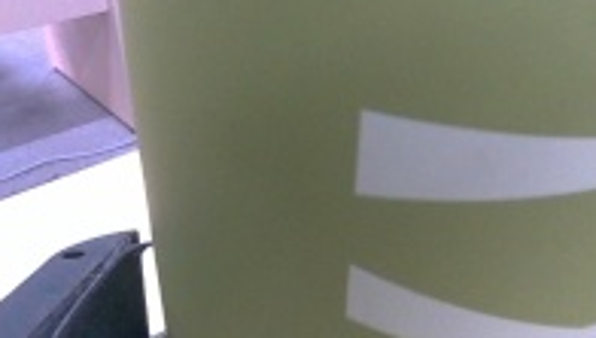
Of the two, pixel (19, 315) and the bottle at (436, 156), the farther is pixel (19, 315).
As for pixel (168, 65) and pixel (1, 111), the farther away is pixel (1, 111).
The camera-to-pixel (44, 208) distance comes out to 14 inches.
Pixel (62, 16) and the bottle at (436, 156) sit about 64 inches from each other.
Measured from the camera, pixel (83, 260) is 3 inches away.
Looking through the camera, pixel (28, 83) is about 81 inches away.
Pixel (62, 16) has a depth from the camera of 61 inches.
